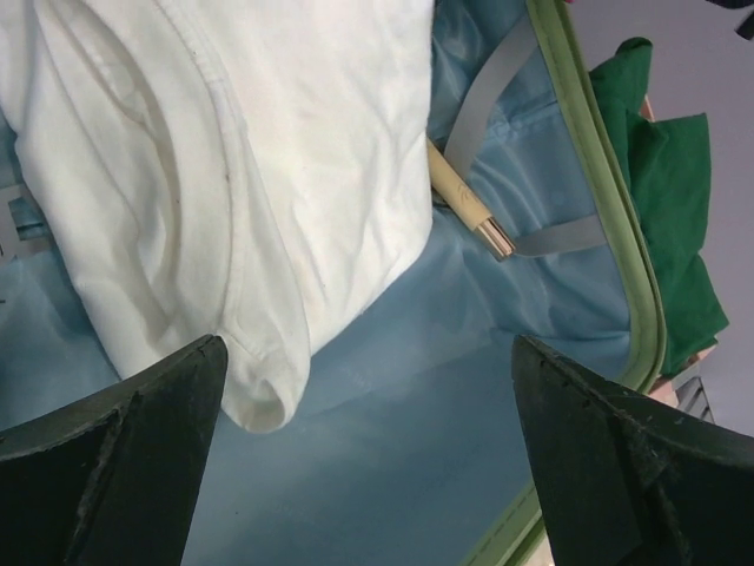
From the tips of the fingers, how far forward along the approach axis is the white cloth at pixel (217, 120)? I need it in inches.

Around 4.0 in

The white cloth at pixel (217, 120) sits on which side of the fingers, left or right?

Left

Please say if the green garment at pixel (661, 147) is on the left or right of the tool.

Right

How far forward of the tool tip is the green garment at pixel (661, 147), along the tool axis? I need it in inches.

Around 10.7 in

